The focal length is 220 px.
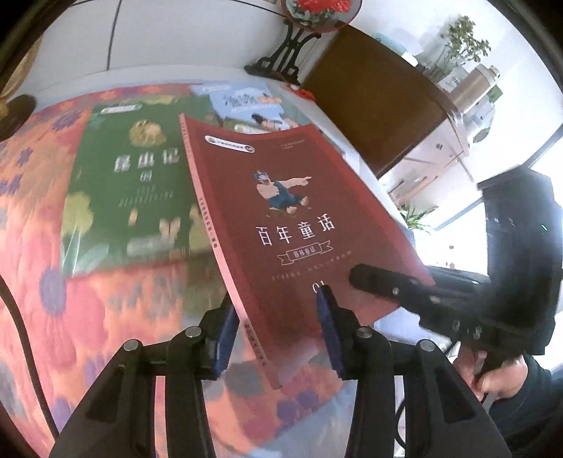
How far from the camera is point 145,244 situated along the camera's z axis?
5.54 inches

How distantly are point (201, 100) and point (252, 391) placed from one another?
32.5cm

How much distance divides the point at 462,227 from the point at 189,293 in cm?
186.1

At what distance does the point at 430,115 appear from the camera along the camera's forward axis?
30.1cm

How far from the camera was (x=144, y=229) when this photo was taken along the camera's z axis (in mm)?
145

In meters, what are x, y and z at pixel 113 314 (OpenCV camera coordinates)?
(-0.117, 0.056, 0.112)

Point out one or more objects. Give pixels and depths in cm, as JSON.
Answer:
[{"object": "flowered cloth", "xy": [106, 317], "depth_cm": 10.8}]

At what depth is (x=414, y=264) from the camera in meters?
0.151

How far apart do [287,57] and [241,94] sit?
0.259 m

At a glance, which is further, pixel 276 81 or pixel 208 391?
pixel 276 81

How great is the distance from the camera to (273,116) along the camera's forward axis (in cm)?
28.9

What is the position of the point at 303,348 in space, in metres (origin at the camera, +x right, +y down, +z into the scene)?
(0.015, 0.070, 0.120)

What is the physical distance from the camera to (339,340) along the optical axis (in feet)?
0.240

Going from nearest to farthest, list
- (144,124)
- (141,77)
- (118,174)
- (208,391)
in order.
(208,391)
(118,174)
(144,124)
(141,77)

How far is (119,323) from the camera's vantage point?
112 millimetres

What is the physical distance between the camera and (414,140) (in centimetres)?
35.1

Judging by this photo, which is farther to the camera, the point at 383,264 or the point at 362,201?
the point at 362,201

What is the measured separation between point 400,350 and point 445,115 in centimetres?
44.3
